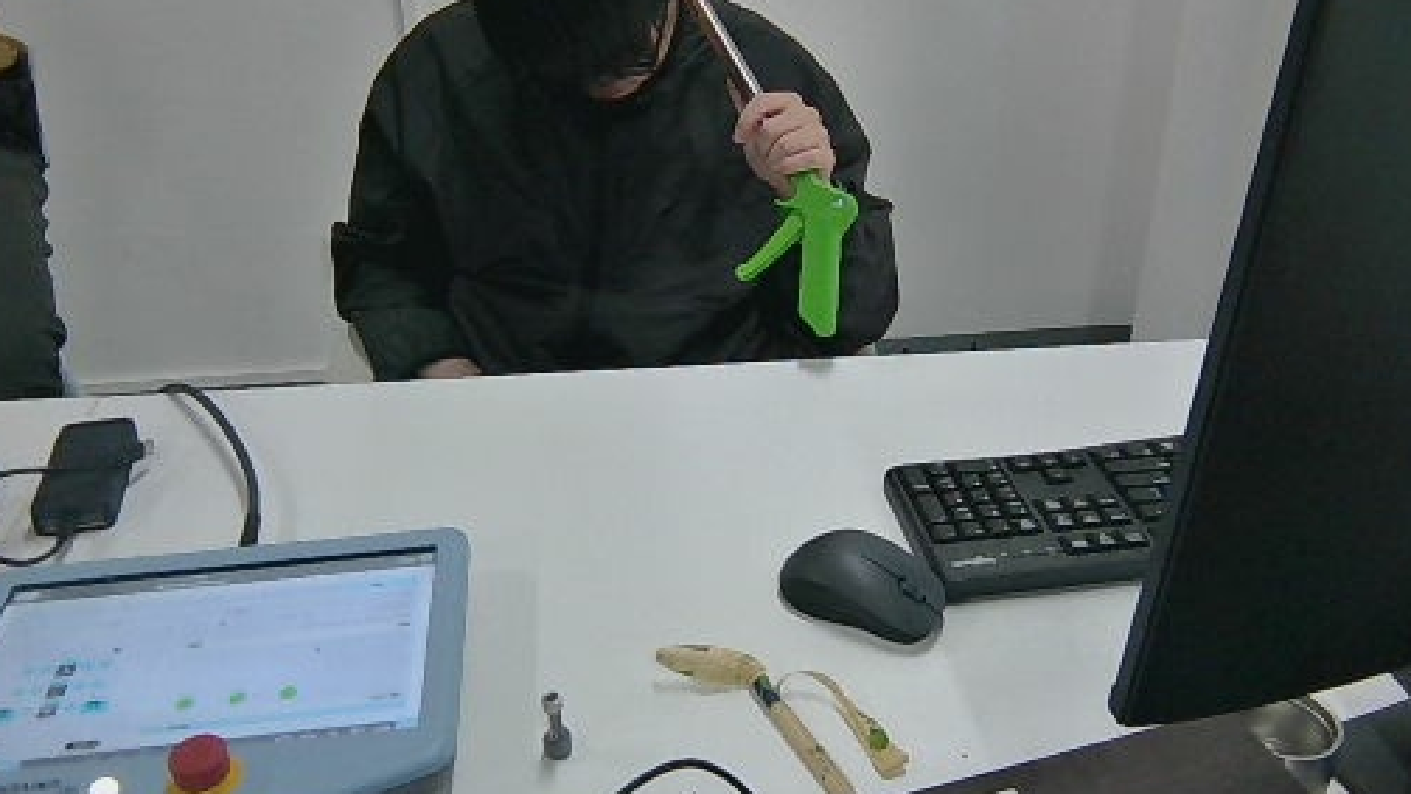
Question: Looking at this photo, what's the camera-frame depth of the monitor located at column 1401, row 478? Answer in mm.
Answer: That's 505 mm.

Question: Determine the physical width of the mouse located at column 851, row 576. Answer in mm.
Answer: Close to 62 mm.

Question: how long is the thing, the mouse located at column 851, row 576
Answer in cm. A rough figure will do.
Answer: Looks like 10 cm.

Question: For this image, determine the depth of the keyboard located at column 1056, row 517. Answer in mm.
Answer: That's 879 mm.

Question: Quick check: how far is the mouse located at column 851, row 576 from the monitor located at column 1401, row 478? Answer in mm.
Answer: The distance is about 364 mm.

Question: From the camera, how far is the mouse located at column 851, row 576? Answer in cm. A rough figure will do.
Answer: The depth is 81 cm.

